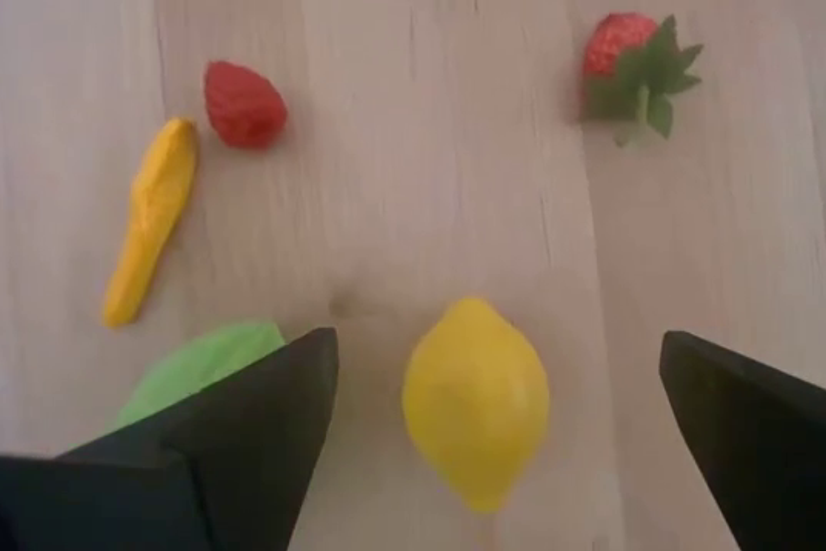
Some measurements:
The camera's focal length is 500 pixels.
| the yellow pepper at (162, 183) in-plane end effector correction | 10.1 cm to the left; 2.8 cm up. |
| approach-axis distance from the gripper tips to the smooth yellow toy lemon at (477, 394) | 1.6 cm. |
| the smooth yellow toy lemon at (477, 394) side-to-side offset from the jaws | 0.6 cm to the left. |
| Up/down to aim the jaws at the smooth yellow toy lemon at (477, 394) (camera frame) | Down. |
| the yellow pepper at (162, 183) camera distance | 15.1 cm. |
